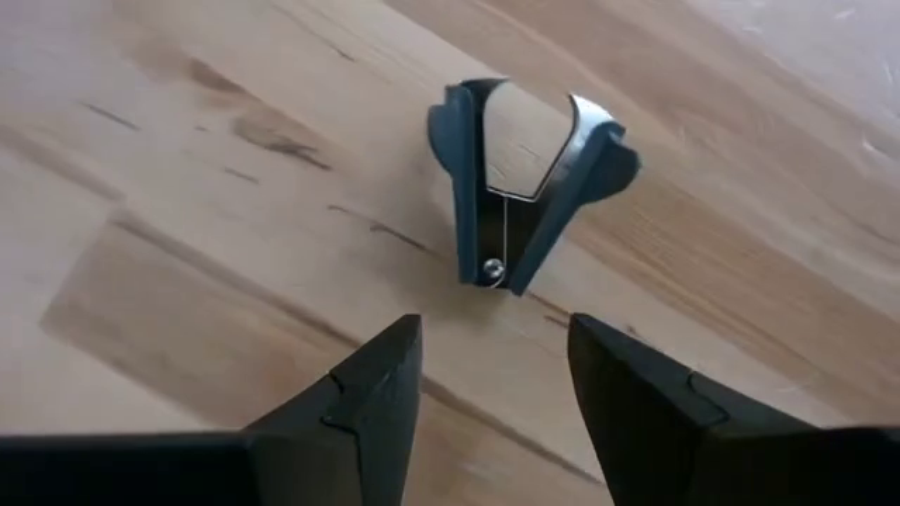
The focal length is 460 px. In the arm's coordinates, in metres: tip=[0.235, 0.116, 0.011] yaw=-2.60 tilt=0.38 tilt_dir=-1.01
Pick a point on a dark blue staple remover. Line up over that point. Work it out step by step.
Dark blue staple remover: pixel (511, 224)
Where the gripper would land: (494, 318)
Offset right in the picture ≈ 0.003 m
Offset up in the picture ≈ 0.026 m
Picture right, in the arm's axes = (cos(yaw), sin(yaw)) = (cos(-2.60), sin(-2.60)) = (-0.857, -0.516)
Picture up, in the arm's axes = (-sin(yaw), cos(yaw)) = (0.516, -0.857)
Move = offset right × picture right + offset up × picture up = 0.003 × (-0.857, -0.516) + 0.026 × (0.516, -0.857) = (0.011, -0.024) m
Goal = tip + move = (0.235, 0.116) + (0.011, -0.024) = (0.246, 0.092) m
Distance to move = √(0.011² + (-0.024)²) = 0.026 m
Lined up before moving (within 0.02 m)? 0.026 ≥ 0.02, so no
